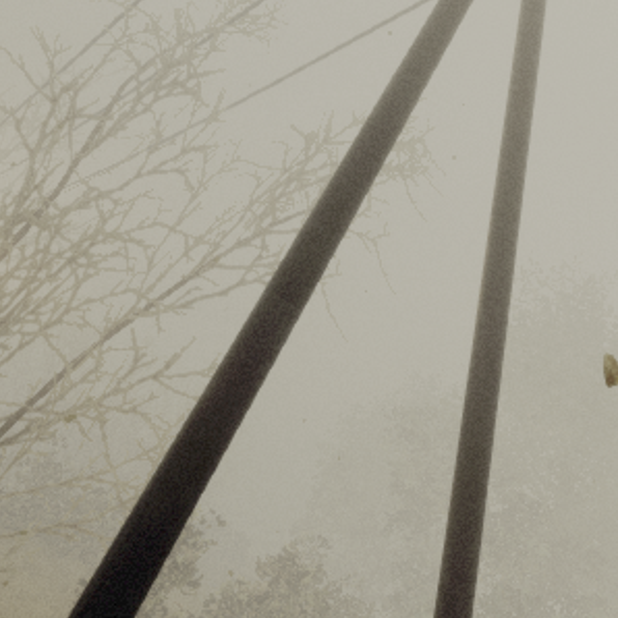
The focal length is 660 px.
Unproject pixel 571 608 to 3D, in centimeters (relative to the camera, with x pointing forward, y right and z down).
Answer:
(2382, 925, 1010)

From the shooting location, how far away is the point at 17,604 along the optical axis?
18.8m

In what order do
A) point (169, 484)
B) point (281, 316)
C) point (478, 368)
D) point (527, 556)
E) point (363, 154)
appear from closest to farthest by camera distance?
1. point (169, 484)
2. point (281, 316)
3. point (363, 154)
4. point (478, 368)
5. point (527, 556)

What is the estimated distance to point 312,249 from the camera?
12.9ft

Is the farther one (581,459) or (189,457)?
(581,459)

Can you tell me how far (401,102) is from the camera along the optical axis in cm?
428

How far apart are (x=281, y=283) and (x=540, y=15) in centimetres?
338

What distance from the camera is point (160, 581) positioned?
58.4 ft

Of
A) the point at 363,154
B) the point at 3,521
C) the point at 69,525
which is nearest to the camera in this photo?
the point at 363,154

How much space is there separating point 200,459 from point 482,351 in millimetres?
2191

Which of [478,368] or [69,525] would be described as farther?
[69,525]

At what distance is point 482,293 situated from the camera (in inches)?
193

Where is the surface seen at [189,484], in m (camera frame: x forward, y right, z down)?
(3.57, -0.54, 0.81)

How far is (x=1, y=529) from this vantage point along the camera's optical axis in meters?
27.2

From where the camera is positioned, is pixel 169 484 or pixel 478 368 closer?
pixel 169 484

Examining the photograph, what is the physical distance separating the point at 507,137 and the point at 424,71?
106cm

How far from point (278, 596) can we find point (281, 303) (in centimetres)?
1832

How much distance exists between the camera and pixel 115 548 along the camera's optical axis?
3.50 m

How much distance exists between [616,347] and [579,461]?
7235 mm

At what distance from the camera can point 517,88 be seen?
505 centimetres

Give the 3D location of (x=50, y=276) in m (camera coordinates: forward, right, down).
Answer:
(9.42, -3.28, -0.54)

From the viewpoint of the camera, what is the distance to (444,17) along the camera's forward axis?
14.8ft
